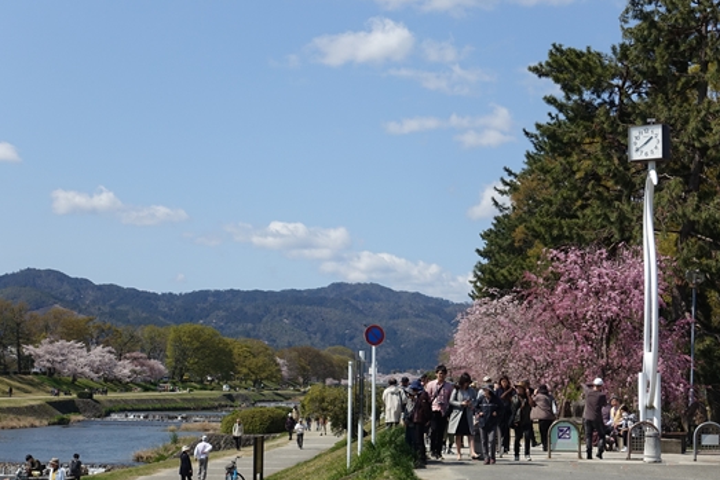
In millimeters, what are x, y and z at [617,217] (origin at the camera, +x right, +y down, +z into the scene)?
(8675, -746, 34085)

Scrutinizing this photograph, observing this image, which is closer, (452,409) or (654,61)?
(452,409)

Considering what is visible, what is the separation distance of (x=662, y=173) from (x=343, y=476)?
20.1 metres

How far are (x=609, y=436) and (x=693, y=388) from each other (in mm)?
7559

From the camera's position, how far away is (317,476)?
2584cm

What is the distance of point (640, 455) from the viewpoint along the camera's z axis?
2324cm

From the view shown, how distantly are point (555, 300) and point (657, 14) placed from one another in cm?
1047

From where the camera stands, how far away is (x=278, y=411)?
6638 cm

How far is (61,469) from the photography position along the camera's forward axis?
27569 mm

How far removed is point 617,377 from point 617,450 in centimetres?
876

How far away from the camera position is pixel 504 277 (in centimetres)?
4905

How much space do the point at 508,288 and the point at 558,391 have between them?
13.1m

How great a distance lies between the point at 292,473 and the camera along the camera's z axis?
32.3 meters

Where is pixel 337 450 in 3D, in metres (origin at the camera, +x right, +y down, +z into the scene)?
(-0.77, 7.33, 35.18)

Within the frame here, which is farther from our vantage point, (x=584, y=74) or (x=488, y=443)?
(x=584, y=74)

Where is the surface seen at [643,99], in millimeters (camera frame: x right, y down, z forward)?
(9770, -4842, 34761)

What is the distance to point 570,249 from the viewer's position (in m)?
36.6

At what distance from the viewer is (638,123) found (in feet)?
112

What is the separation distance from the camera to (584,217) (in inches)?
1401

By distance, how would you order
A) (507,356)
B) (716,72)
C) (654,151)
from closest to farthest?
(654,151) → (716,72) → (507,356)

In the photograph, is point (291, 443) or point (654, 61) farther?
point (291, 443)

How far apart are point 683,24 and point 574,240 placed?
8329mm

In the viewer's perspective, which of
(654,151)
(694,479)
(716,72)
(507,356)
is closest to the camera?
(694,479)
